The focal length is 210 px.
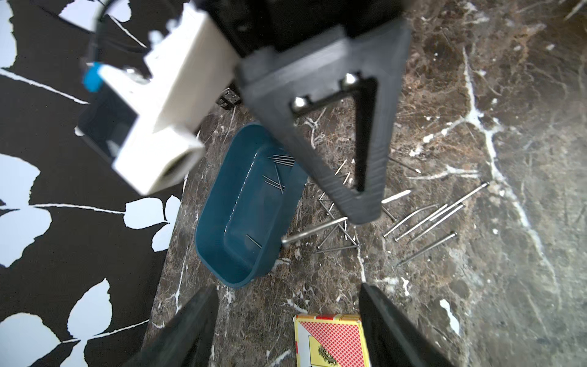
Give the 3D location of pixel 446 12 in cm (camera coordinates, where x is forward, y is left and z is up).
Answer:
(30.5, -23.5, 23.0)

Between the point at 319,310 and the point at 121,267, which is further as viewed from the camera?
the point at 121,267

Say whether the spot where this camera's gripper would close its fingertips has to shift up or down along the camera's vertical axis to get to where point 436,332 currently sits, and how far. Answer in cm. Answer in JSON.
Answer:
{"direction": "down", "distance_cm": 10.4}

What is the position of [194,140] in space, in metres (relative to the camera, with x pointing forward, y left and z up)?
(0.108, 0.049, 0.018)

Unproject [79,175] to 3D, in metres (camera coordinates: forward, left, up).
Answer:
(0.418, 0.424, 0.006)

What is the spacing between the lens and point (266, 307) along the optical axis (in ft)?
1.094

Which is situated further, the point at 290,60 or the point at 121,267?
the point at 121,267

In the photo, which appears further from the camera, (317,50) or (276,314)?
(276,314)

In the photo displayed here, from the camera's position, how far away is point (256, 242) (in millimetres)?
374

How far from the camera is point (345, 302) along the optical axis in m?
0.274

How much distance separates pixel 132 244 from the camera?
0.488 meters

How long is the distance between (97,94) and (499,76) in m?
0.385

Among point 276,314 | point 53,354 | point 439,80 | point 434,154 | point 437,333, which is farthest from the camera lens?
point 53,354

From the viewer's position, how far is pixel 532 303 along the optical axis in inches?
7.52

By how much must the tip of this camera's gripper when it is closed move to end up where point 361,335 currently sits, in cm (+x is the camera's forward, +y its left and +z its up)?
(14.3, -8.5, -12.0)

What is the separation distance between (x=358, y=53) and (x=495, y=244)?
0.850 ft

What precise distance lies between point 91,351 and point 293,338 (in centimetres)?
45.4

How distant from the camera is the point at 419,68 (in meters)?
0.305

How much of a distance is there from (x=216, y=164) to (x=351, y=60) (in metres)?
0.480

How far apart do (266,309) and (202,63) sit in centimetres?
34.6

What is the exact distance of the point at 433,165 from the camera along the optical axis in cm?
26.2

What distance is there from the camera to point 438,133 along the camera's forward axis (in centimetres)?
26.9

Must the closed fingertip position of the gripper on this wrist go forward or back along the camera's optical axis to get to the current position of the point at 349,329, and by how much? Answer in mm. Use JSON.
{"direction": "forward", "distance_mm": 152}

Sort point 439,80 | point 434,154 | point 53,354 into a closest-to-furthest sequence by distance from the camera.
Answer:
point 434,154 → point 439,80 → point 53,354

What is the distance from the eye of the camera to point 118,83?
0.286ft

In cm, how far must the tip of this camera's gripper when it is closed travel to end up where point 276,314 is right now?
27.1

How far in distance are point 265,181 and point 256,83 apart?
330mm
